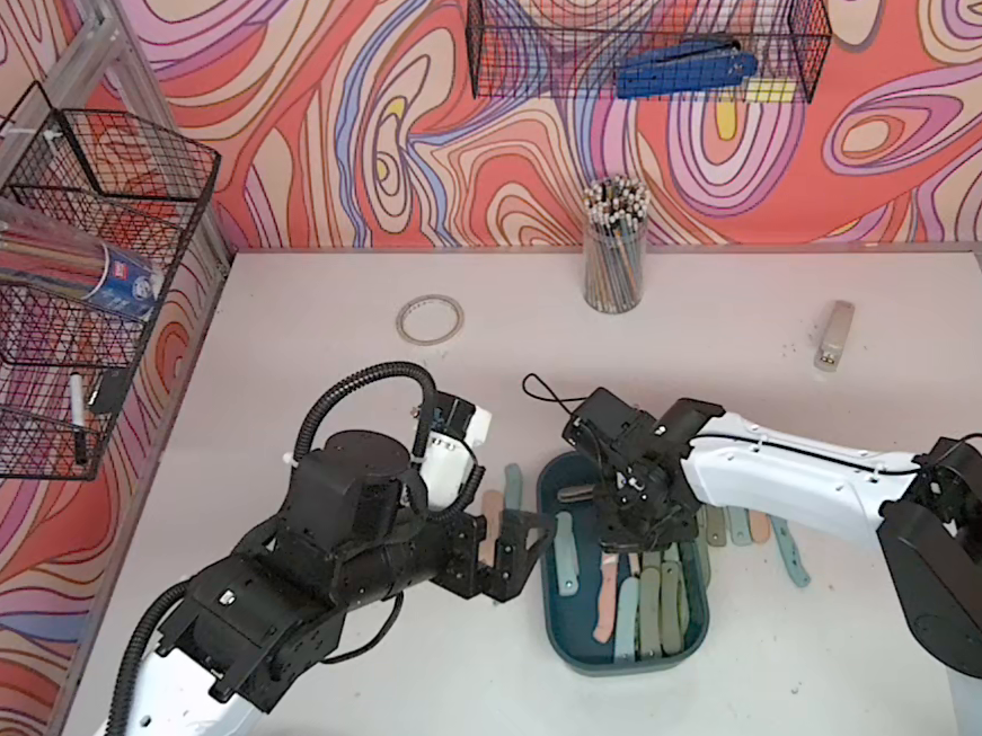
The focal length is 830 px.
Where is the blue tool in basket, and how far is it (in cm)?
(715, 63), 92.2 cm
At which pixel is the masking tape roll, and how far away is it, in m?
(430, 320), 1.151 m
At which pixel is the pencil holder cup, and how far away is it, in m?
(615, 210), 1.018 m
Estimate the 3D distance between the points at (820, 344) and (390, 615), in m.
0.691
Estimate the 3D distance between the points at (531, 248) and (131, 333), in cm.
63.3
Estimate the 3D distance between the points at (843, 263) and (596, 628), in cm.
67.7
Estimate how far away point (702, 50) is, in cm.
89.6
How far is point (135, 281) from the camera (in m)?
0.777
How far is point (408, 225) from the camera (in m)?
1.229
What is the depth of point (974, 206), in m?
1.226
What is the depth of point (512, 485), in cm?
98.1
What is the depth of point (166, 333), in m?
1.119
